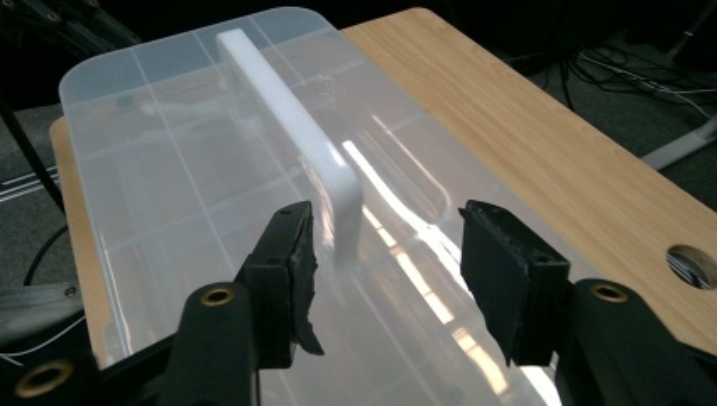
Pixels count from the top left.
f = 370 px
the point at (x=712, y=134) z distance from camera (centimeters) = 133.3
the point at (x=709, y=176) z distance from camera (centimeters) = 128.1
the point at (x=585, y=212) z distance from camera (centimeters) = 39.5
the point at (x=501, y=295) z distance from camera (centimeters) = 8.1
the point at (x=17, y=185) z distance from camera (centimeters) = 118.8
